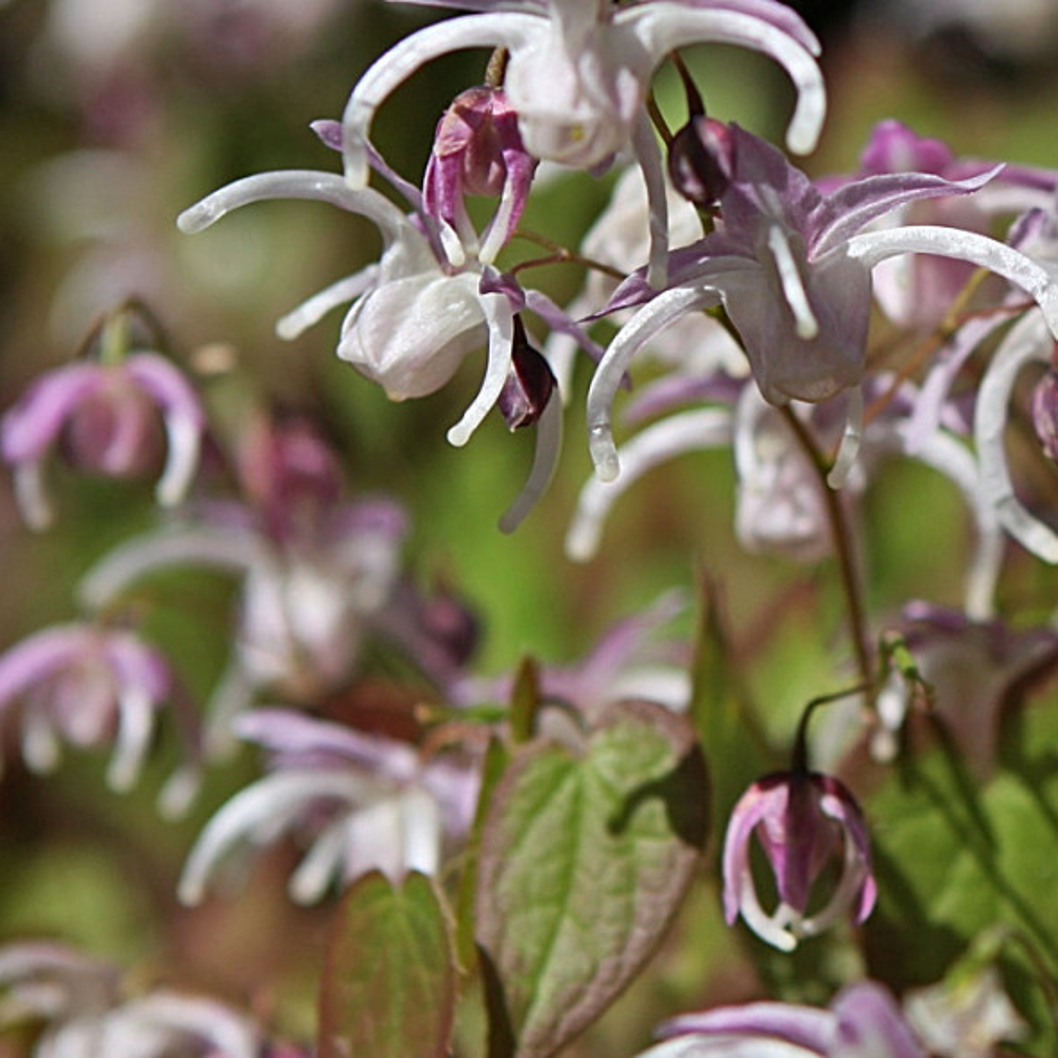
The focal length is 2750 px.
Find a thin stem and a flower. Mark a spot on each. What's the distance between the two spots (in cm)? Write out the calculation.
Thin stem: pixel (840, 556), depth ~ 23.9 cm
Flower: pixel (798, 282), depth ~ 20.7 cm
Gap in the image plane ~ 2.1 cm
Depth gap = 23.9 - 20.7 = 3.2 cm
Distance = sqrt(gap in the image plane**2 + depth gap**2) = sqrt(2.1**2 + 3.2**2) = 3.8 cm
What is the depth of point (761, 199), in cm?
21.0
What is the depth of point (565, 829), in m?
0.235
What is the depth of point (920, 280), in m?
0.243
